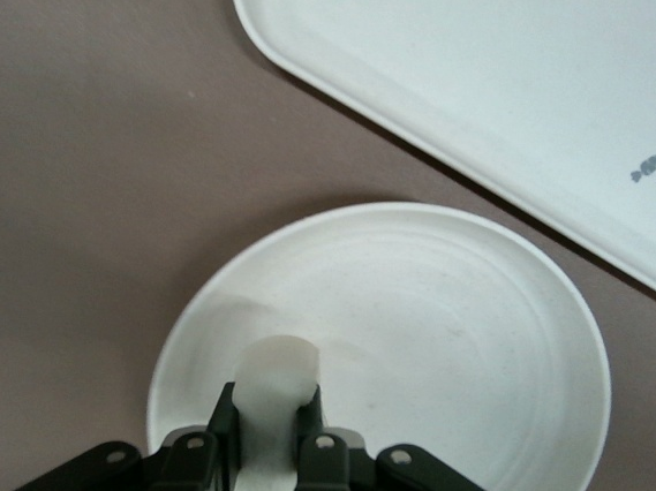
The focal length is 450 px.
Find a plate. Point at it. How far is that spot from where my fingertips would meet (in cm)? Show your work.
Where the fingertips would meet: at (270, 427), depth ≈ 16.4 cm
Plate: at (462, 352), depth ≈ 20.3 cm
Ahead = object depth - fingertip depth = 20.3 - 16.4 = 3.9 cm
Right of the fingertips ≈ 8.5 cm
Down from the fingertips ≈ -2.0 cm
Distance = √(ahead² + right² + down²) = √(3.9² + 8.5² + (-2.0)²) = 9.6 cm
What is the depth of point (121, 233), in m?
0.189
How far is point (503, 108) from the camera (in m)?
0.183
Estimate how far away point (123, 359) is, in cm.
20.2
